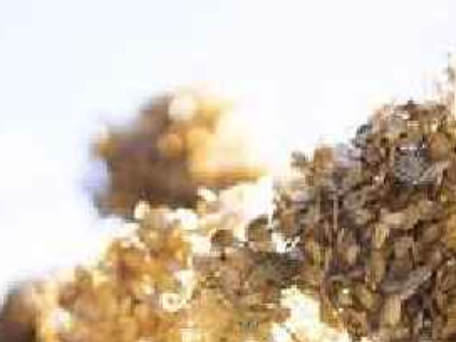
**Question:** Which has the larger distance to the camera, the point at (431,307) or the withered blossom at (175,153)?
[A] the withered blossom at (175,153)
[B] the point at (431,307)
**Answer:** [A]

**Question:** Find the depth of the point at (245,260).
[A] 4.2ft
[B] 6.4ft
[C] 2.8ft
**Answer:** [A]

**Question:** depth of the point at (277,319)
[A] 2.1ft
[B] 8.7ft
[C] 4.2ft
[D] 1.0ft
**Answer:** [C]

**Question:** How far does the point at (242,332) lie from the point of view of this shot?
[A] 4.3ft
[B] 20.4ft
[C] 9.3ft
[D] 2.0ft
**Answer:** [A]

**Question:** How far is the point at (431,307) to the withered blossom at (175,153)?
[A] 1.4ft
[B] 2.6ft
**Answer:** [A]

